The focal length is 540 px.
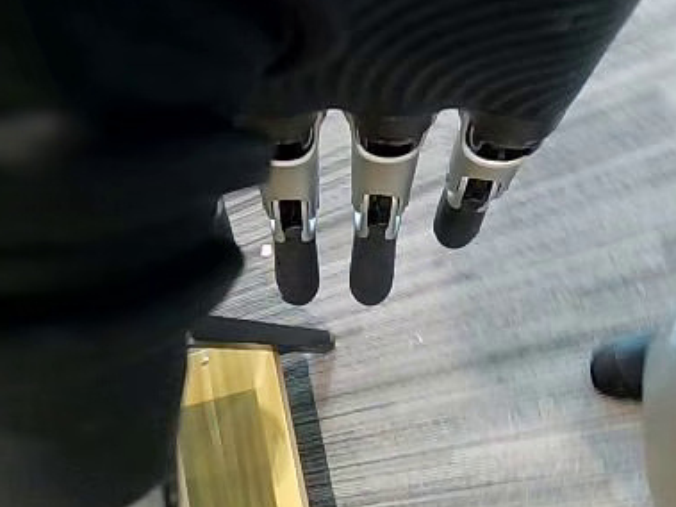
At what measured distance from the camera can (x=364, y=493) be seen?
0.577 metres

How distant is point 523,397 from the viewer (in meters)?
0.522

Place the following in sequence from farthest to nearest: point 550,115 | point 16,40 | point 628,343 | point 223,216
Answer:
point 628,343 > point 550,115 > point 223,216 > point 16,40

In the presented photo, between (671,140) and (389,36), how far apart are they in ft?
1.755

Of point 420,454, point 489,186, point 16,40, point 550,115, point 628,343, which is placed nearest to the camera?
point 16,40

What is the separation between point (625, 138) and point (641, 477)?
0.313 metres

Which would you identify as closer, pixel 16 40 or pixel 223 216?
pixel 16 40

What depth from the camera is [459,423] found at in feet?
1.787

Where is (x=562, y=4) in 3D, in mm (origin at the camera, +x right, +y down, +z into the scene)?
(25, -28, 63)

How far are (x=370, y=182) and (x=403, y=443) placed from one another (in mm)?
493

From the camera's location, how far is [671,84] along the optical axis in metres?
0.510

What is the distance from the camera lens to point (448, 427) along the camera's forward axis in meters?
0.549

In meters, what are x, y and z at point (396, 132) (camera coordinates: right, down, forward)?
(0.012, -0.024, 0.111)

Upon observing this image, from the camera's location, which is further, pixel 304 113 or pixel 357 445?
pixel 357 445

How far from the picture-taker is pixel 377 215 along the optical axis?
5.70 inches

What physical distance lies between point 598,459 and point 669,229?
0.220 m

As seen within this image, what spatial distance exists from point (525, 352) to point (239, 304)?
1.147 ft

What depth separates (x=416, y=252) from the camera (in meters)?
0.594

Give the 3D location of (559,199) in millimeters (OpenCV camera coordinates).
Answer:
(217, -52, 537)

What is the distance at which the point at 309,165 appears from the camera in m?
0.126

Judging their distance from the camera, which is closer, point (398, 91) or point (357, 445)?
point (398, 91)

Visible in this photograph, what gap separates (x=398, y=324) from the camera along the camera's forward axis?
0.590 metres

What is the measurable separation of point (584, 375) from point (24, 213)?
1.770 ft
